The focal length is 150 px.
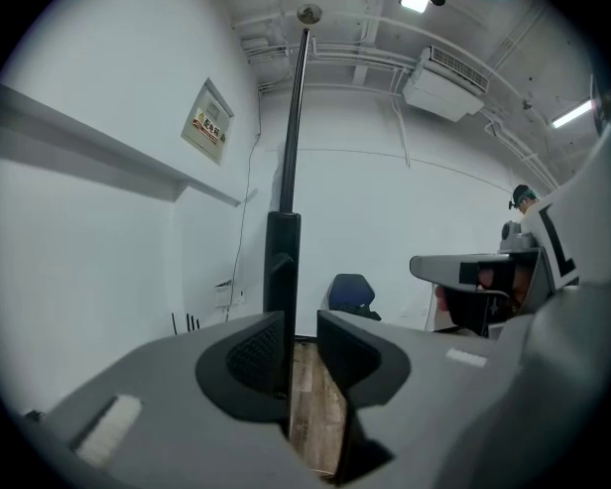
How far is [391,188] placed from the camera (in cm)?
146.3

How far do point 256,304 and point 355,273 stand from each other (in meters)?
1.129

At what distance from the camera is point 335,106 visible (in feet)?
4.799

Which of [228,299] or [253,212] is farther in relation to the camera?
[253,212]

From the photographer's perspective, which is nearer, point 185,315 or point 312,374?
point 185,315

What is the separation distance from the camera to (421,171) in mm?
1432

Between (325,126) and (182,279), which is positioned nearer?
(182,279)

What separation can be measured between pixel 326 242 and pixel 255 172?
44.32 inches

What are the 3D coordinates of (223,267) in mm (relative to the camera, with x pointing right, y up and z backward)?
(-764, -217, -1293)

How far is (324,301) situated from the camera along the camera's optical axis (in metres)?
1.531

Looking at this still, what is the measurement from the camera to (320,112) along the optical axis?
1.480 metres

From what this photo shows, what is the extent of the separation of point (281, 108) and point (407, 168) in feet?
5.729

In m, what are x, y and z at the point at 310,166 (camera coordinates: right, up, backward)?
(0.059, 0.857, -1.512)

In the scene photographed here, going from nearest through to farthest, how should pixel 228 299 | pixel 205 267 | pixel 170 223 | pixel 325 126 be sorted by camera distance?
pixel 170 223, pixel 205 267, pixel 228 299, pixel 325 126

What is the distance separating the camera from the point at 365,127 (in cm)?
145.7

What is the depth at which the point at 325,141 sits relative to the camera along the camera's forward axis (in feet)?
4.905

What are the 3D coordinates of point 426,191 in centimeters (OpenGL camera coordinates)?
(143.7, 61.8, -143.6)

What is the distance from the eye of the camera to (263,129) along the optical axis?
5.034 feet

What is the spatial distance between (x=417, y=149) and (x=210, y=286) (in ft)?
8.870

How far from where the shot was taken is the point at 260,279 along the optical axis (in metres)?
1.557

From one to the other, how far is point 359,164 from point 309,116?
2.875 feet

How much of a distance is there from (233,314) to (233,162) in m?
1.512

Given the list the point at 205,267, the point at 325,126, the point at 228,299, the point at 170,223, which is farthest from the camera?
the point at 325,126
